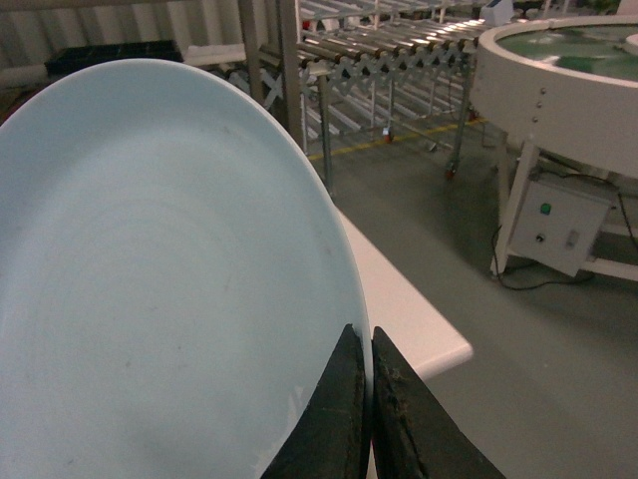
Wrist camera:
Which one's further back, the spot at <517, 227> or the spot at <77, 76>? The spot at <517, 227> is deeper.
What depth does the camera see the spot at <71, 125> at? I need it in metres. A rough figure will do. I'd say 0.14 m.
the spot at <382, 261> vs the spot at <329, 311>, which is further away The spot at <382, 261> sits farther back.
